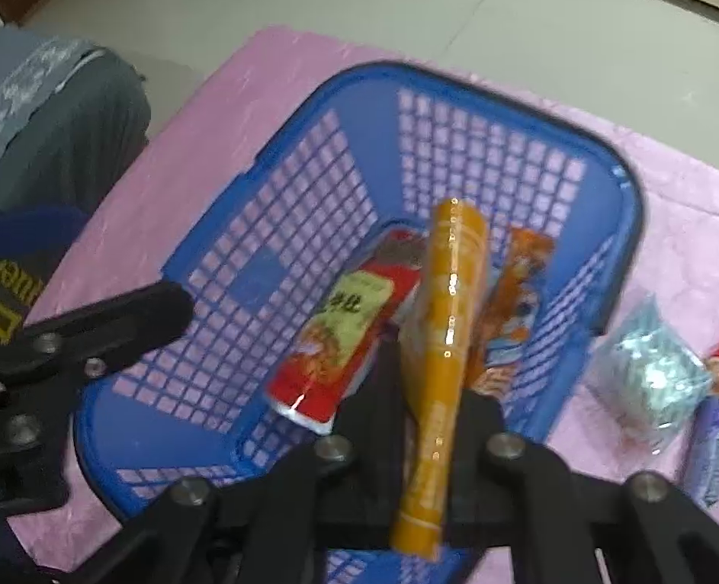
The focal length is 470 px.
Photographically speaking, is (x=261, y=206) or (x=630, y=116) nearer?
(x=261, y=206)

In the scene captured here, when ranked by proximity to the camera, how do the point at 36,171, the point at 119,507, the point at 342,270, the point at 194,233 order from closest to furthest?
1. the point at 119,507
2. the point at 194,233
3. the point at 342,270
4. the point at 36,171

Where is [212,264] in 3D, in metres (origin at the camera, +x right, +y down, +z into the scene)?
(-0.072, -0.012, 0.220)

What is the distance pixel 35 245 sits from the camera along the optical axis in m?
0.15

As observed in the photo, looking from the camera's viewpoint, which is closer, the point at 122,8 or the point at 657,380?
the point at 657,380

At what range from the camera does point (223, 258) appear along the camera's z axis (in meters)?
0.23

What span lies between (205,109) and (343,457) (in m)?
0.42

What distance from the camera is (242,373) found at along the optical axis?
0.28 metres

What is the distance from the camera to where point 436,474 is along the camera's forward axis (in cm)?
7.8

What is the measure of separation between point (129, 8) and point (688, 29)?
6.183 ft

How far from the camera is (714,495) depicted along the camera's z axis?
0.20 meters

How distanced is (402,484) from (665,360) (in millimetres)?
224

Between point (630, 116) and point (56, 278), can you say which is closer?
point (56, 278)

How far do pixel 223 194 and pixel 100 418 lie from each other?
0.12 metres

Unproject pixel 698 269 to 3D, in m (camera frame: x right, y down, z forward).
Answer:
(0.242, -0.009, 0.271)

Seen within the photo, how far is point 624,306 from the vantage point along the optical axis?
0.903 feet

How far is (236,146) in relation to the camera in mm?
388

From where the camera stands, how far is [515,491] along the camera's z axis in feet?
0.23

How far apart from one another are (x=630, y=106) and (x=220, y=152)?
0.88 metres

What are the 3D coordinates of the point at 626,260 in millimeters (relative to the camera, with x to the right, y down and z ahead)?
(107, -11, 165)

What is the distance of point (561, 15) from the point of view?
3.155ft

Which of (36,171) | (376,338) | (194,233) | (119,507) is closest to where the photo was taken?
(119,507)

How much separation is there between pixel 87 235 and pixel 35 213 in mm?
270
